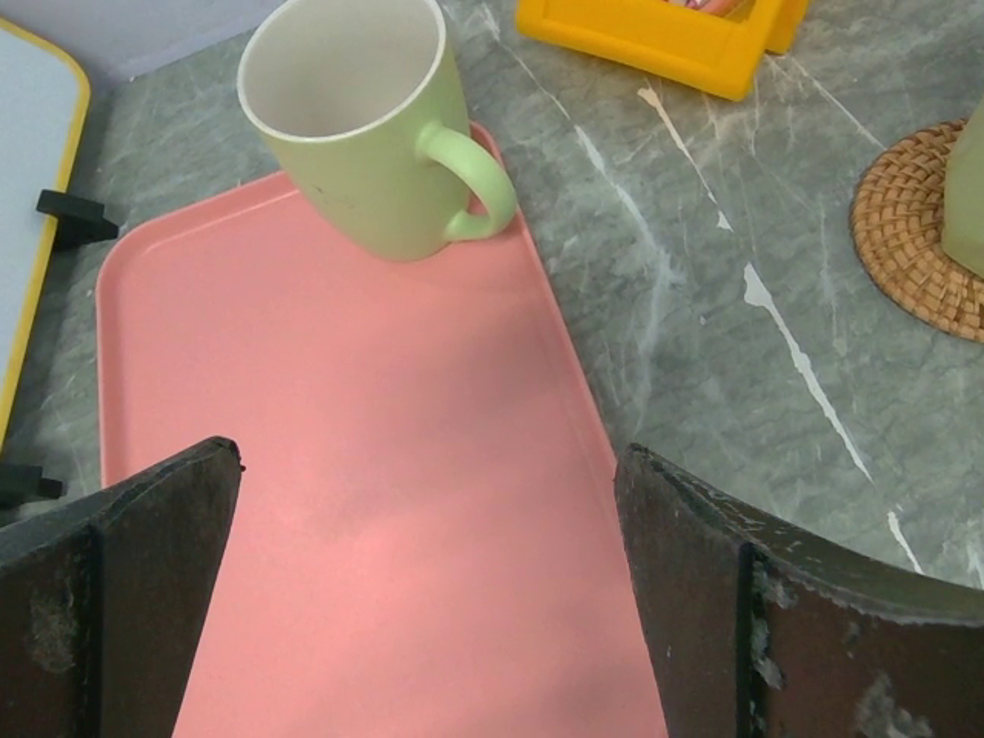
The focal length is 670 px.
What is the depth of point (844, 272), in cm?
27.7
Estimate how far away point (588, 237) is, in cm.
31.0
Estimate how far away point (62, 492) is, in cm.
32.2
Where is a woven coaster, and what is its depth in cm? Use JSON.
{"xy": [934, 288], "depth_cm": 26.1}
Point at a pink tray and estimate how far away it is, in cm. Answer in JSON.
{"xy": [422, 614], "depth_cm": 26.2}
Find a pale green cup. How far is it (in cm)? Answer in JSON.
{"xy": [349, 80], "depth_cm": 28.5}
